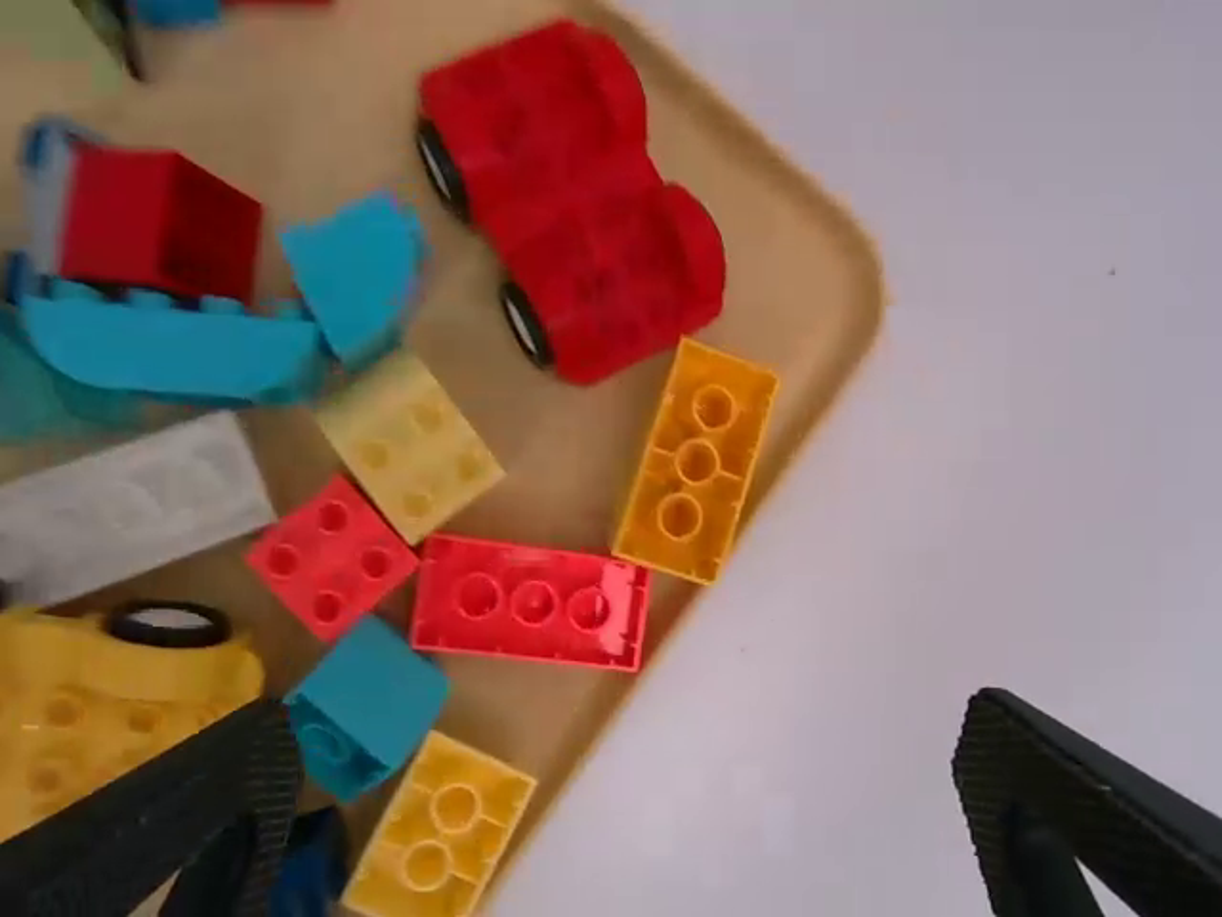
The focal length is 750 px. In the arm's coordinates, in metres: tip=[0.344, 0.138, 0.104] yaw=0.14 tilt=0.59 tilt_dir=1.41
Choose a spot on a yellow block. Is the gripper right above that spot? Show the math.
Yellow block: at (697, 463)
Where the gripper would land: (548, 631)
Offset right in the image ≈ 0.041 m
Offset up in the image ≈ 0.048 m
Image right, in the arm's axes = (cos(yaw), sin(yaw)) = (cos(0.14), sin(0.14)) = (0.990, 0.140)
Image up, in the arm's axes = (-sin(yaw), cos(yaw)) = (-0.140, 0.990)
Move = offset right * image right + offset up * image up = 0.041 * (0.990, 0.140) + 0.048 * (-0.140, 0.990) = (0.034, 0.053) m
New position = tip + move = (0.344, 0.138) + (0.034, 0.053) = (0.378, 0.191) m
Distance to move = sqrt(0.034^2 + 0.053^2) = 0.063 m
Lined up (within 0.02 m)? 0.063 >= 0.02, so no
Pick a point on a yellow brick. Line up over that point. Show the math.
Yellow brick: at (392, 425)
Where the gripper would land: (548, 631)
Offset right in the image ≈ -0.043 m
Offset up in the image ≈ 0.055 m
Image right, in the arm's axes = (cos(yaw), sin(yaw)) = (cos(0.14), sin(0.14)) = (0.990, 0.140)
Image up, in the arm's axes = (-sin(yaw), cos(yaw)) = (-0.140, 0.990)
Move = offset right * image right + offset up * image up = -0.043 * (0.990, 0.140) + 0.055 * (-0.140, 0.990) = (-0.050, 0.048) m
New position = tip + move = (0.344, 0.138) + (-0.050, 0.048) = (0.294, 0.186) m
Distance to move = sqrt((-0.050)^2 + 0.048^2) = 0.069 m
Lined up before the move (within 0.02 m)? 0.069 >= 0.02, so no
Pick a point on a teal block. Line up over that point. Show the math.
Teal block: at (363, 711)
Where the gripper would land: (548, 631)
Offset right in the image ≈ -0.048 m
Offset up in the image ≈ -0.017 m
Image right, in the arm's axes = (cos(yaw), sin(yaw)) = (cos(0.14), sin(0.14)) = (0.990, 0.140)
Image up, in the arm's axes = (-sin(yaw), cos(yaw)) = (-0.140, 0.990)
Move = offset right * image right + offset up * image up = -0.048 * (0.990, 0.140) + (-0.017) * (-0.140, 0.990) = (-0.045, -0.024) m
New position = tip + move = (0.344, 0.138) + (-0.045, -0.024) = (0.299, 0.114) m
Distance to move = sqrt((-0.045)^2 + (-0.024)^2) = 0.051 m
Lined up before the move (within 0.02 m)? 0.051 >= 0.02, so no
